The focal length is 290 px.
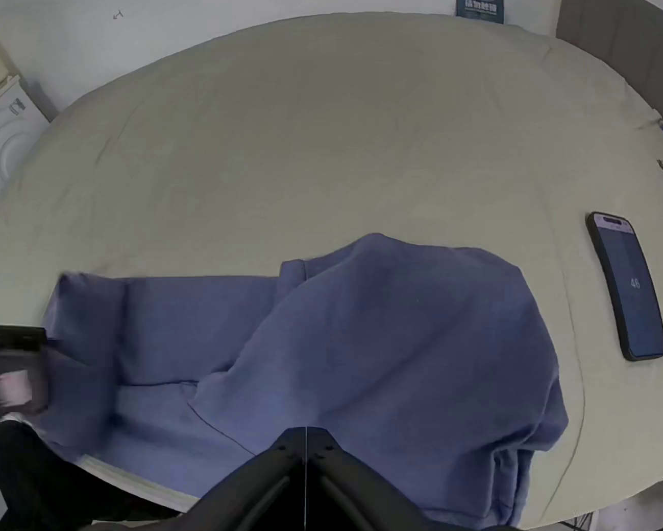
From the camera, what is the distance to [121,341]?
0.674 ft

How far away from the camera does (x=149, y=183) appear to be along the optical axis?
31.5 cm

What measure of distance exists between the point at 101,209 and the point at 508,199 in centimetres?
47.9

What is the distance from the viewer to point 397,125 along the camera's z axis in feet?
0.99

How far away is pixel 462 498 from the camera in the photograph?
0.410 ft

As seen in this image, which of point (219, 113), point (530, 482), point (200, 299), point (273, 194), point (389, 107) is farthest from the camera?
point (219, 113)

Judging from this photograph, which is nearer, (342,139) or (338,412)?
(338,412)

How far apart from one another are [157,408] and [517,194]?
362 mm

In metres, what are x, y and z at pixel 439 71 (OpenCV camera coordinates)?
(0.170, -0.305, 0.373)

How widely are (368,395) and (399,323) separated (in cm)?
4.9

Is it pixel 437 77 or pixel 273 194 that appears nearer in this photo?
pixel 273 194

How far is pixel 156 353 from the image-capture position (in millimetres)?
199

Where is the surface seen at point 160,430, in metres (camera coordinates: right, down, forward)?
(-0.128, 0.121, 0.168)

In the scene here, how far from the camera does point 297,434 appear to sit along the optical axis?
0.284 feet

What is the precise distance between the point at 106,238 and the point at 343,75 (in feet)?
1.30

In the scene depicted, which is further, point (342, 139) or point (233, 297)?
point (342, 139)

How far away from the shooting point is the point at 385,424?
0.484ft

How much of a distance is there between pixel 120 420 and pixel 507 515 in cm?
29.8

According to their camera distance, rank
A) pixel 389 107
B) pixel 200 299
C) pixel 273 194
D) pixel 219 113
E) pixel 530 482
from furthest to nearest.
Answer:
1. pixel 219 113
2. pixel 389 107
3. pixel 273 194
4. pixel 200 299
5. pixel 530 482

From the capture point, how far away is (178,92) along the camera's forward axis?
46.7cm

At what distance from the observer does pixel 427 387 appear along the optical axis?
15.4 cm

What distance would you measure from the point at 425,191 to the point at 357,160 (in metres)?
0.08

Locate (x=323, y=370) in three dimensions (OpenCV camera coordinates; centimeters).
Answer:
(-0.4, 6.2, 16.3)
